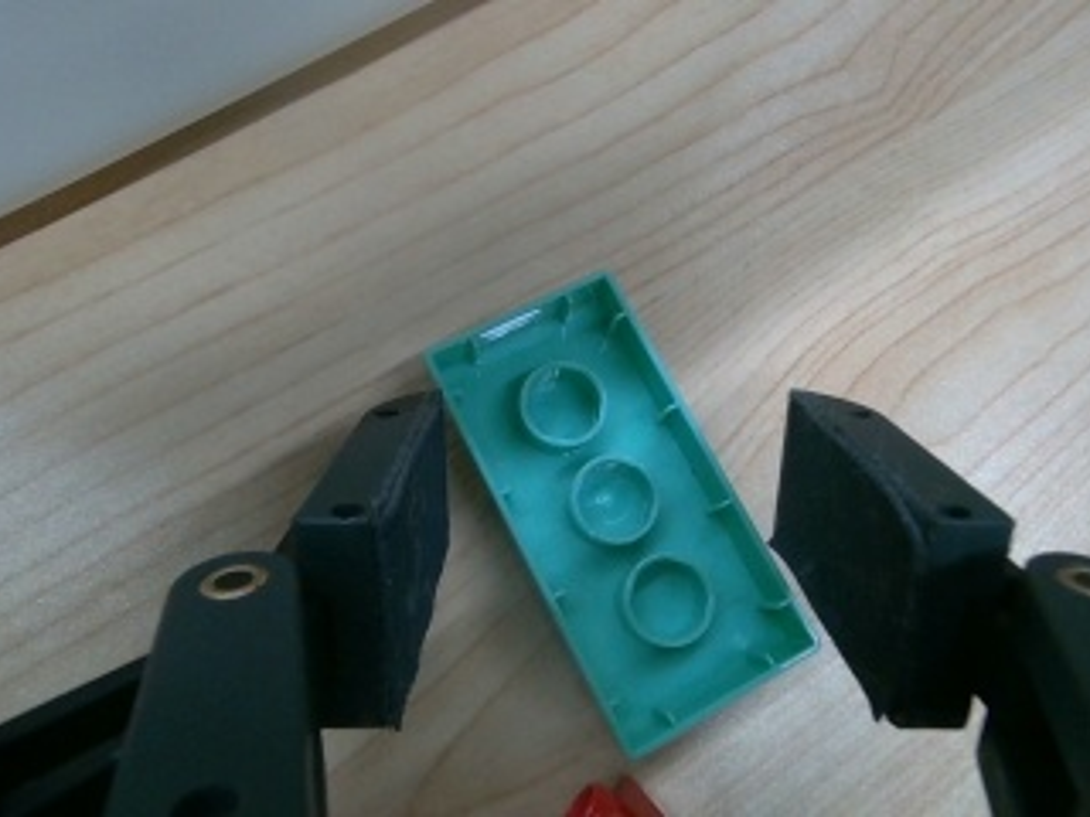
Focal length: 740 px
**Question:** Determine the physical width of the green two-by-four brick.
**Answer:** 31 mm.

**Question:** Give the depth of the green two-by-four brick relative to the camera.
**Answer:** 110 mm.

